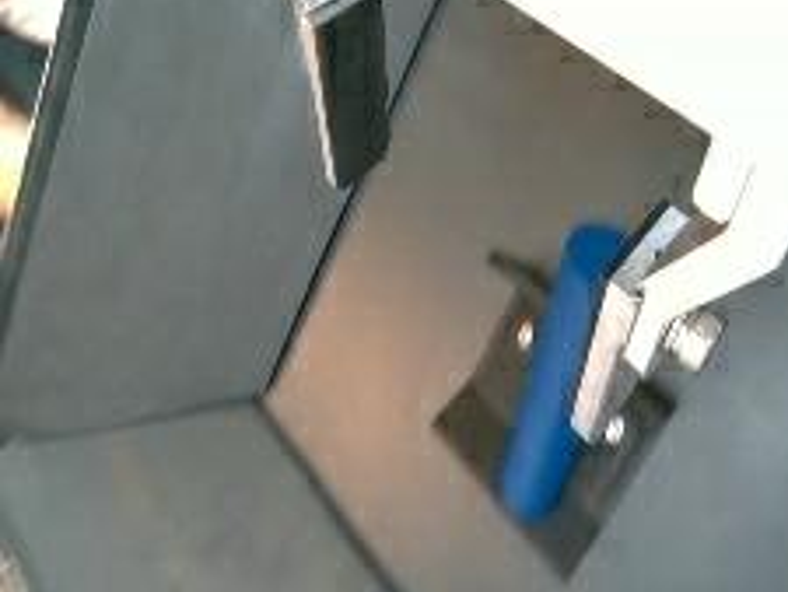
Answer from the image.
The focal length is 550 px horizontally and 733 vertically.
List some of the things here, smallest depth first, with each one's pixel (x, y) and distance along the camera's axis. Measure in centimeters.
1. blue cylinder: [541, 453], 31.4 cm
2. black mounting bracket: [478, 422], 38.8 cm

